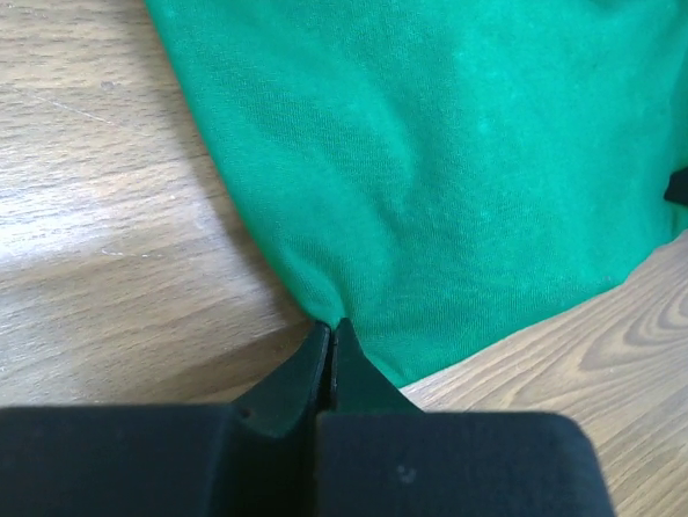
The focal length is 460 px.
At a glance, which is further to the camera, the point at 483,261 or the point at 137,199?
the point at 483,261

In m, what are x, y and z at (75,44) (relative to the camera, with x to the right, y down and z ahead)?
(-0.072, -0.058, 0.124)

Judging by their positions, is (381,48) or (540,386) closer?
(381,48)

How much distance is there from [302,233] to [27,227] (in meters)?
0.074

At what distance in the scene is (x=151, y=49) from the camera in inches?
5.22

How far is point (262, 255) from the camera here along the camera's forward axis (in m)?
0.145

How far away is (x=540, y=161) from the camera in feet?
0.610

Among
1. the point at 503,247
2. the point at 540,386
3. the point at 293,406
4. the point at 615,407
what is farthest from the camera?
the point at 615,407

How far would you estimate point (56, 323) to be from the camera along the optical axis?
12.0cm

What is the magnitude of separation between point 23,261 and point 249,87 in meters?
0.078

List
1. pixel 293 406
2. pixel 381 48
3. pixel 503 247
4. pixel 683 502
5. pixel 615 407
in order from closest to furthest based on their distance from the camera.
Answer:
1. pixel 293 406
2. pixel 381 48
3. pixel 503 247
4. pixel 615 407
5. pixel 683 502

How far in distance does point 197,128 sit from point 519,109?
124 mm

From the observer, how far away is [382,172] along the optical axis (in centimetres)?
15.5

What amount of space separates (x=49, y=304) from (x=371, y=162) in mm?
103

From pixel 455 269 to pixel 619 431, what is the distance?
0.458ft

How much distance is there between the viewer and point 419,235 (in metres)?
0.162

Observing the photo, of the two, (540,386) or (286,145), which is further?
(540,386)

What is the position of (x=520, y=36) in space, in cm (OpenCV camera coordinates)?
(7.1, -8.9, 18.3)

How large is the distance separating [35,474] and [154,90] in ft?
0.409

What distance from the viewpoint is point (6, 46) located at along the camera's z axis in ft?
0.386

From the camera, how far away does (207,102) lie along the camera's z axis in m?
0.135

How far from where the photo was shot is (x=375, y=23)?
15.2cm

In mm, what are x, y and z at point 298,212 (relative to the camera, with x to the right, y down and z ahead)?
(-14, -14, 144)
